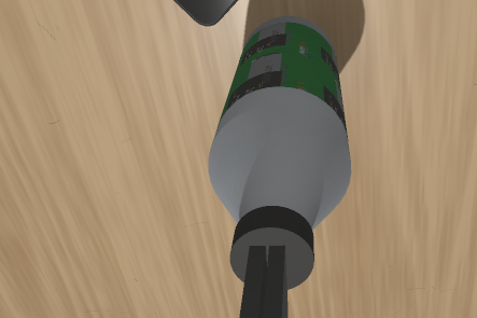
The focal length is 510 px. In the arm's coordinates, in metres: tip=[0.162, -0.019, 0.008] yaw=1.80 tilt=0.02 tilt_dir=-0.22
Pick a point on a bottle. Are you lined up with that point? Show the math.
Bottle: pixel (281, 143)
Where the gripper would land: (284, 122)
Gap right in the image ≈ -0.001 m
Gap up in the image ≈ -0.005 m
Image right, in the arm's axes = (cos(yaw), sin(yaw)) = (cos(1.80), sin(1.80)) = (-0.227, 0.974)
Image up, in the arm's axes = (-sin(yaw), cos(yaw)) = (-0.974, -0.227)
Move = gap right × image right + gap up × image up = -0.001 × (-0.227, 0.974) + (-0.005) × (-0.974, -0.227) = (0.005, 0.000) m
New position = tip + move = (0.162, -0.019) + (0.005, 0.000) = (0.167, -0.019) m
Distance to move = √(0.005² + 0.000²) = 0.005 m
Lined up (within 0.02 m)? 0.005 < 0.02, so yes
